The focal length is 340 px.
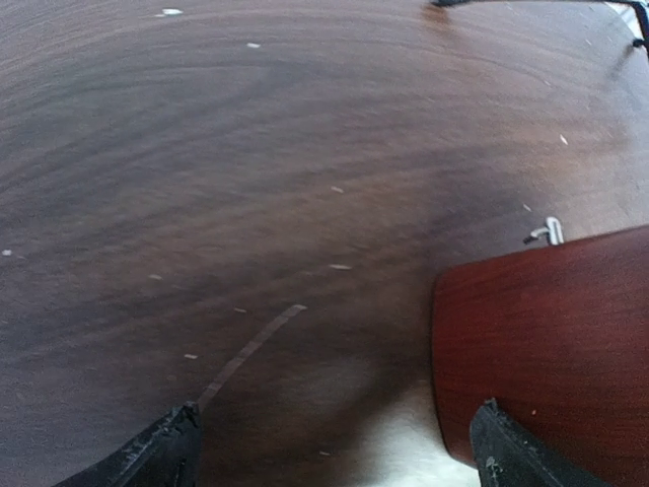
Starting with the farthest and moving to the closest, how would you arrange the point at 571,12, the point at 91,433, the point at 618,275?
the point at 571,12
the point at 91,433
the point at 618,275

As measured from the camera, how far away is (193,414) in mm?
91

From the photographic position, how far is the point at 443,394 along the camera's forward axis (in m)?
0.117

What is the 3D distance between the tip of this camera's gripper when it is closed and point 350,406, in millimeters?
22

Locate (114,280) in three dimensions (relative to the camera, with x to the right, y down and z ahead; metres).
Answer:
(-0.078, 0.010, 0.104)

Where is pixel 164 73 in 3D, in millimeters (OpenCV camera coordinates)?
(-77, -82, 128)

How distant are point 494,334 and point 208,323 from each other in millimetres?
94

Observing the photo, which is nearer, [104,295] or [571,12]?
[104,295]

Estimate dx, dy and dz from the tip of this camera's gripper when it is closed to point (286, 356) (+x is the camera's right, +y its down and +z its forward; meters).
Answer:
(-0.017, -0.017, 0.020)

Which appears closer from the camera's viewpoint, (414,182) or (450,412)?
(450,412)

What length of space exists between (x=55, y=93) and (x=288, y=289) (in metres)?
0.146

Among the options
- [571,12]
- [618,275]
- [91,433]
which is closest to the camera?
[618,275]

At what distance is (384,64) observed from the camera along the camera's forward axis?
0.520 ft

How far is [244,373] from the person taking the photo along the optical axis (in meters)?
0.109

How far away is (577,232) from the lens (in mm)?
167

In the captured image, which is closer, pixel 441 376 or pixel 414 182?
pixel 441 376

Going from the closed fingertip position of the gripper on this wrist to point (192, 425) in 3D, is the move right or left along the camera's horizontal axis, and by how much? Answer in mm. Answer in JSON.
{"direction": "left", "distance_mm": 44}

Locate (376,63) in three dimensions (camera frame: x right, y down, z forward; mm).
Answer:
(22, -98, 157)

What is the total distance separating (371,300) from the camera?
126mm

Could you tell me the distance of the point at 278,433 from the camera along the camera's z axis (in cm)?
10.6

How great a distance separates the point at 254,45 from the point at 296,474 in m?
0.186

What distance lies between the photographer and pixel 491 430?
0.080m

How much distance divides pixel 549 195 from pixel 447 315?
0.356ft

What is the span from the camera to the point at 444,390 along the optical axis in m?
0.116

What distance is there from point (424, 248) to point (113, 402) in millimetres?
133

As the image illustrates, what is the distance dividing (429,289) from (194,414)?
0.321ft

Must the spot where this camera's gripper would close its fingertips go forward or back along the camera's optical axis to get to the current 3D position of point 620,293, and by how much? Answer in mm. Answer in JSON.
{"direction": "back", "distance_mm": 34}
